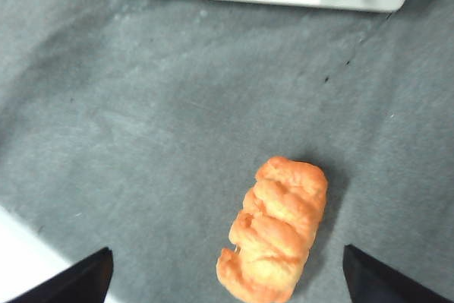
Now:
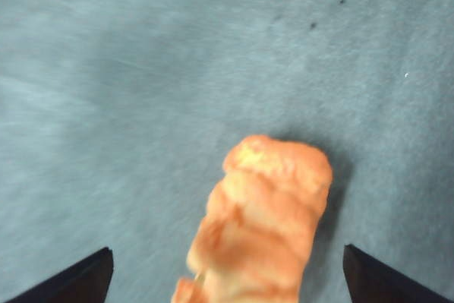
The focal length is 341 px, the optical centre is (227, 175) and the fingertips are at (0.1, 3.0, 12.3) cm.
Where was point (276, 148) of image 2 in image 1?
[289, 165]
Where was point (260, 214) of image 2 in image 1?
[276, 208]
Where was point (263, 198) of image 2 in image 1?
[278, 197]
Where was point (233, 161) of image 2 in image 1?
[262, 173]
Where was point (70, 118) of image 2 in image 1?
[154, 142]
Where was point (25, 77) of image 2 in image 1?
[125, 113]
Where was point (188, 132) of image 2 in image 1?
[235, 153]
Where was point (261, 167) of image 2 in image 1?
[279, 177]
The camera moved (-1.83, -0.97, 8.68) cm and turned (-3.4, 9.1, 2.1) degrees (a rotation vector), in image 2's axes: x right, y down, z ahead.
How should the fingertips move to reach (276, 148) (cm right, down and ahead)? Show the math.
Match in image 1: (289, 165)
Lens distortion: small
Without the rotation = (289, 165) rotated by (3.4, -9.1, -2.1) degrees = (234, 144)
Shift in x = 234 - 276 = -42 px
Pixels from centre = 234 - 227 = 7 px
Depth = (focal length · move right - pixels from centre · move ahead) / shift = (341 · (-1.83) - 7 · 8.68) / (-42) = (-624.03 - 60.76) / (-42) = -684.79 / (-42) = 16.3 cm
Right of the camera = (x - centre x) · depth / focal length = (276 - 227) · 16.3 / 341 = 2.3 cm
Down from the camera = (y - centre y) · depth / focal length = (148 - 175) · 16.3 / 341 = -1.3 cm
Offset = (right, down, depth) - fingertips = (2.3, -1.3, 16.3) - (0.1, 3.0, 12.3) = (2.2, -4.3, 4.0) cm
Between the fingers? no
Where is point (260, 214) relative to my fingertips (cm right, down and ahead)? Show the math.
Match in image 1: (276, 208)
Lens distortion: small
Without the rotation = (276, 208) rotated by (3.4, -9.1, -2.1) degrees = (222, 187)
Shift in x = 222 - 260 = -38 px
Pixels from centre = 222 - 227 = -5 px
Depth = (focal length · move right - pixels from centre · move ahead) / shift = (341 · (-1.83) - (-5) · 8.68) / (-38) = (-624.03 - (-43.4)) / (-38) = -580.63 / (-38) = 15.3 cm
Right of the camera = (x - centre x) · depth / focal length = (260 - 227) · 15.3 / 341 = 1.5 cm
Down from the camera = (y - centre y) · depth / focal length = (214 - 175) · 15.3 / 341 = 1.7 cm
Offset = (right, down, depth) - fingertips = (1.5, 1.7, 15.3) - (0.1, 3.0, 12.3) = (1.4, -1.3, 3.0) cm
Between the fingers? no
